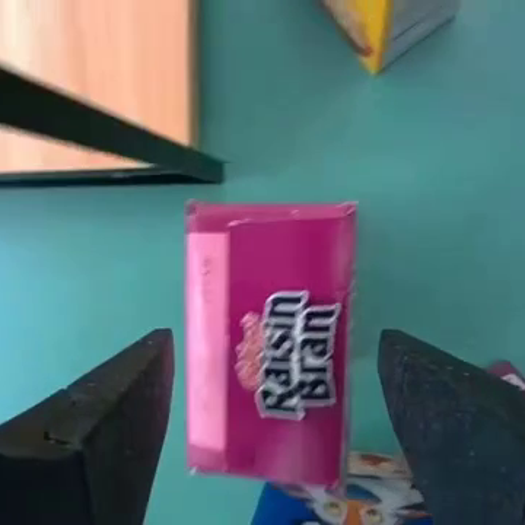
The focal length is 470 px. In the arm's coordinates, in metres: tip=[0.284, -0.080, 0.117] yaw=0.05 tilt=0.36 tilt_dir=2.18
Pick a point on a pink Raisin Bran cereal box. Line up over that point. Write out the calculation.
Pink Raisin Bran cereal box: at (271, 339)
Where the gripper would land: (278, 349)
Offset right in the image ≈ -0.001 m
Offset up in the image ≈ 0.003 m
Image right, in the arm's axes = (cos(yaw), sin(yaw)) = (cos(0.05), sin(0.05)) = (0.999, 0.050)
Image up, in the arm's axes = (-sin(yaw), cos(yaw)) = (-0.050, 0.999)
Move = offset right × image right + offset up × image up = -0.001 × (0.999, 0.050) + 0.003 × (-0.050, 0.999) = (-0.001, 0.003) m
New position = tip + move = (0.284, -0.080) + (-0.001, 0.003) = (0.283, -0.077) m
Length of the move = √((-0.001)² + 0.003²) = 0.003 m
Already lined up (within 0.02 m)? 0.003 < 0.02, so yes
